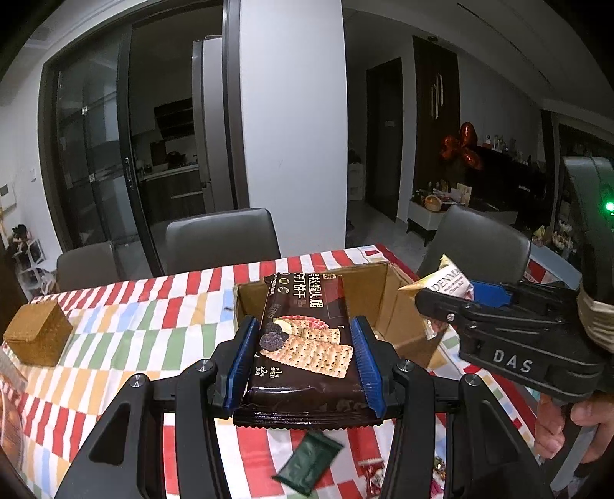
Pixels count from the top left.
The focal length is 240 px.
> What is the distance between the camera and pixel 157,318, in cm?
Somewhere near 44.8 centimeters.
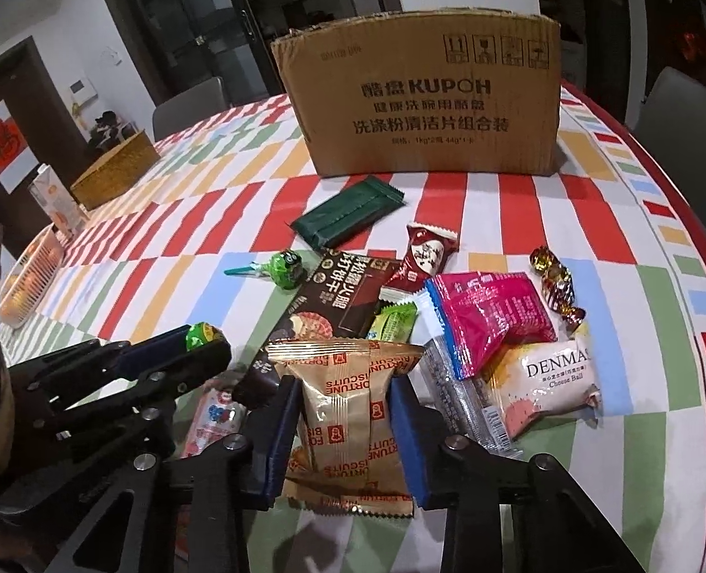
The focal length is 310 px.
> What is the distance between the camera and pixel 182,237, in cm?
Somewhere near 30.7 centimeters.
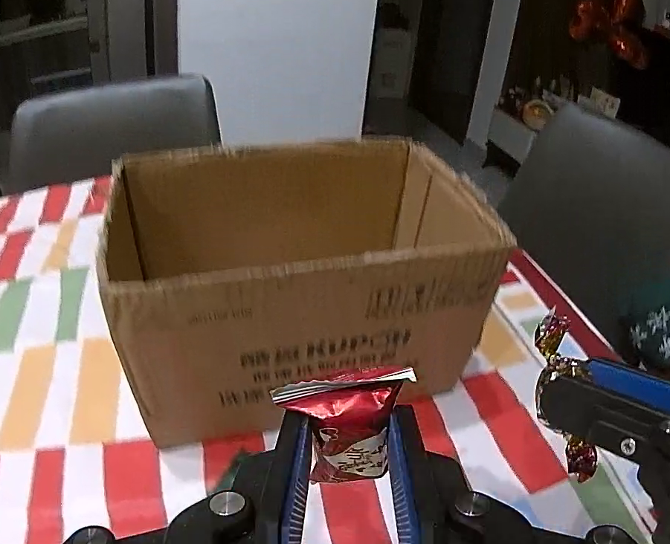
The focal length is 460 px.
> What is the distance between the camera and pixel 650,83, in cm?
Somewhere near 220.7 centimeters.
